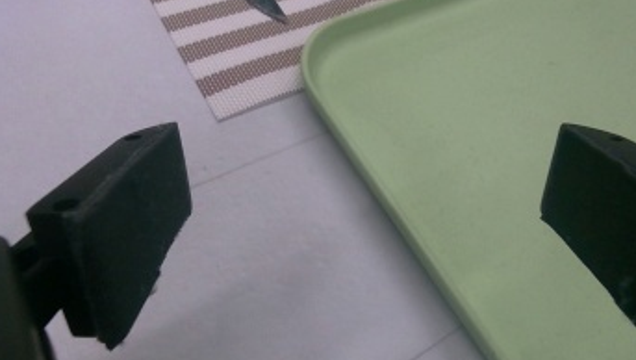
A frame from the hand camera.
What's the distance to the spot at x=496, y=258 from the camera position?
A: 21 cm B: 15 cm
B
Which is further off, the spot at x=160, y=347 or the tray floor at x=505, y=97?
A: the spot at x=160, y=347 B: the tray floor at x=505, y=97
B
Nearer to camera: the spot at x=436, y=39, or the spot at x=351, y=119?
A: the spot at x=351, y=119 B: the spot at x=436, y=39
A
How far away from the viewer does the pale table at x=60, y=69 sit?
A: 18 cm B: 12 cm C: 7 cm
A
Need to know the nearer one: the spot at x=293, y=166 or the spot at x=572, y=15.
A: the spot at x=572, y=15 B: the spot at x=293, y=166
B
I'd like the distance from the camera to the spot at x=269, y=101.
A: 27 cm B: 18 cm C: 40 cm
B
What's the distance between the tray floor at x=505, y=97 and the pale table at x=60, y=69?
A: 10 cm B: 20 cm
B
Let me check the distance from the spot at x=572, y=15 to the spot at x=269, y=101.
A: 18 cm B: 26 cm
A
